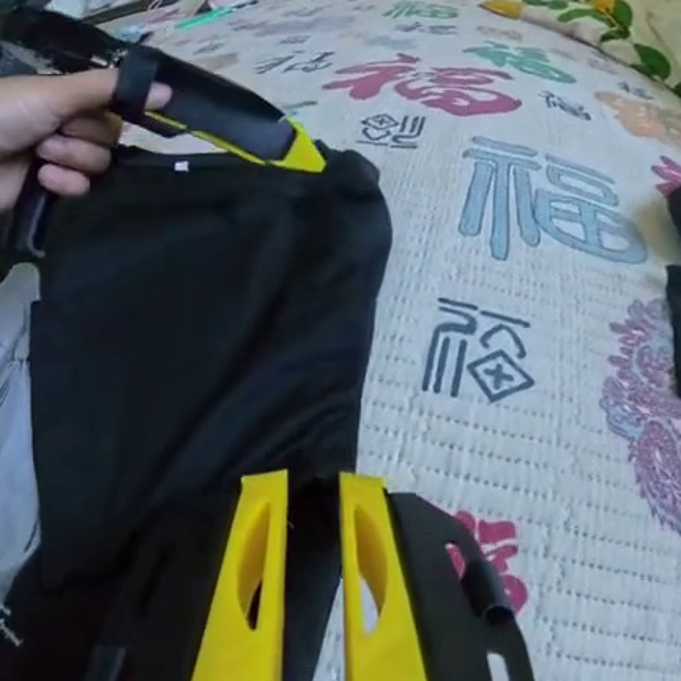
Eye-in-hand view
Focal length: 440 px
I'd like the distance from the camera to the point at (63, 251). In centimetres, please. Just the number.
27.5
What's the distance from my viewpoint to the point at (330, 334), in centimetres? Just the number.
20.5
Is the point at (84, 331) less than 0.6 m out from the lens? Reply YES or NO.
YES.
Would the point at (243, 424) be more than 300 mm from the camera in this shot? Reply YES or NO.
NO.
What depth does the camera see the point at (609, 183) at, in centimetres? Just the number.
31.3
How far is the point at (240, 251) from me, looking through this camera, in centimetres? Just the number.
24.7
